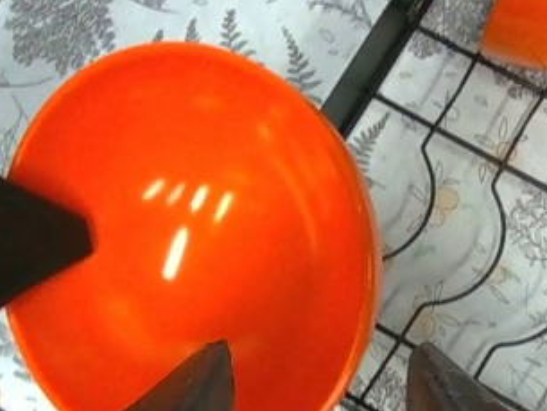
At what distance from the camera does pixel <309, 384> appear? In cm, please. 19.4 centimetres
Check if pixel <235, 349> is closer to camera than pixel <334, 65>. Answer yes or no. yes
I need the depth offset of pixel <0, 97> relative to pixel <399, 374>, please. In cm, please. 6.1 centimetres
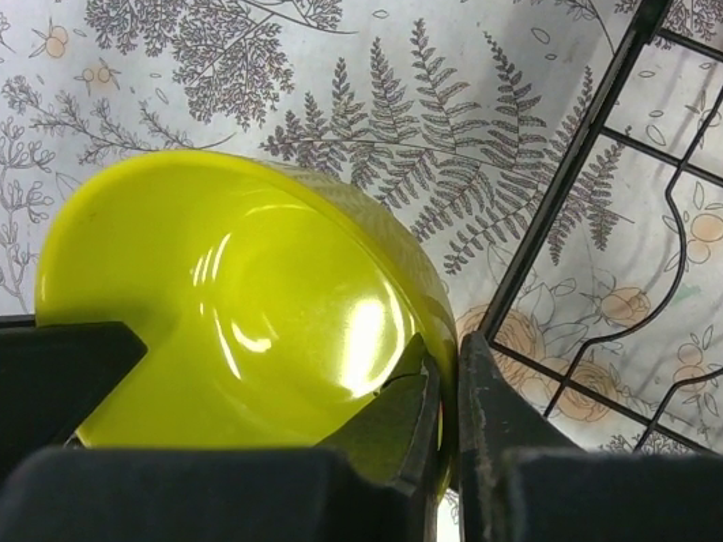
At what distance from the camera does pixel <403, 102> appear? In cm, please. 24.8 centimetres
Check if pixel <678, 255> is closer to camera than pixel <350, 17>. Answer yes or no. yes
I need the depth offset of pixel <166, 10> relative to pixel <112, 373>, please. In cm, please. 11.3 centimetres
